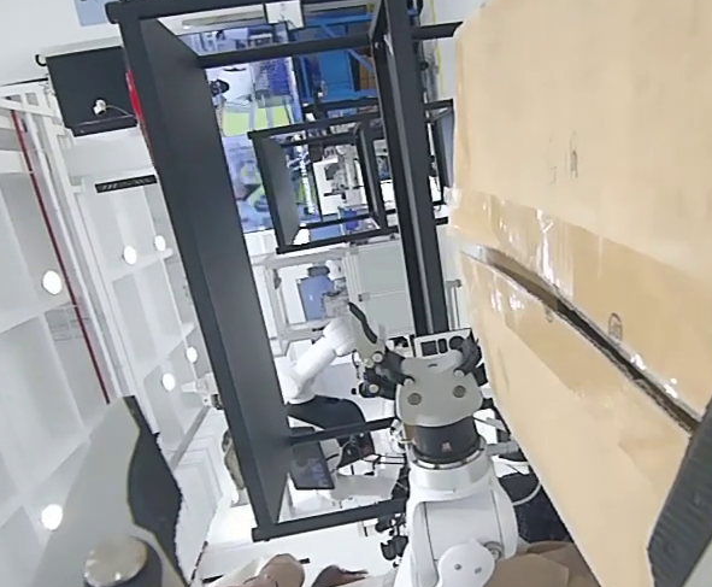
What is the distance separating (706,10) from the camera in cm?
10.0

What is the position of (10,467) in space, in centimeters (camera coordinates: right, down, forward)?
(-249.2, 128.9, 454.2)

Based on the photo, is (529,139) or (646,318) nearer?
(646,318)

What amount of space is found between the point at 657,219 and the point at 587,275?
4.5 centimetres

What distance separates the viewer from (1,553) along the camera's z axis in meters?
4.240

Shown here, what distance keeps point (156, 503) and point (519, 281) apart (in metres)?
0.180

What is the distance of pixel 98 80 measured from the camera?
3.530 metres

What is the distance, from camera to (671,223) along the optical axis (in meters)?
0.121

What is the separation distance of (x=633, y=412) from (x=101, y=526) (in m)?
0.127

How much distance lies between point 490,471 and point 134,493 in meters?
0.452

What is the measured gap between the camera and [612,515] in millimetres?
181

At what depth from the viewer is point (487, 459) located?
50.1cm

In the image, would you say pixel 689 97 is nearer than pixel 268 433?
Yes

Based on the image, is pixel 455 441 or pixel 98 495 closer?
pixel 98 495

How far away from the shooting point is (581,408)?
0.191 meters

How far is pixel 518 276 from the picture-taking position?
0.814 feet

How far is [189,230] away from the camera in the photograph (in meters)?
0.814

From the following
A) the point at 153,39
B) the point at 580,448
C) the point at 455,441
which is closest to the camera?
the point at 580,448

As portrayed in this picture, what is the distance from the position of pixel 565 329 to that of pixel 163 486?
13.7 centimetres

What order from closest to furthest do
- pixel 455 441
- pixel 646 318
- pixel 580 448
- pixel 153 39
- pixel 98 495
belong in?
pixel 98 495, pixel 646 318, pixel 580 448, pixel 455 441, pixel 153 39

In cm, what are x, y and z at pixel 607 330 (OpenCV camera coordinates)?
(7.1, 1.2, 15.9)

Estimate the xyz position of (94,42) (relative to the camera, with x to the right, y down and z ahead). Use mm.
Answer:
(-1412, -1330, 3482)

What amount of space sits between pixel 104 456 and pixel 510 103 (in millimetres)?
194
